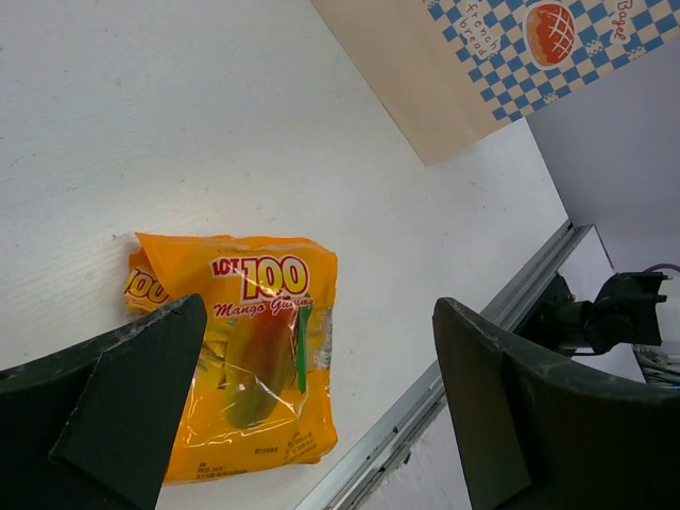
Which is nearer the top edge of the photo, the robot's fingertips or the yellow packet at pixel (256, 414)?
The robot's fingertips
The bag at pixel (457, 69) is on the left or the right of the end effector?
Right
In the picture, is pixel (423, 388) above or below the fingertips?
Below
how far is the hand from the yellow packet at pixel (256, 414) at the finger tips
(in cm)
Approx. 13.6cm
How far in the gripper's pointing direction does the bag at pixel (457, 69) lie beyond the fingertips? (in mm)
Approx. 331mm
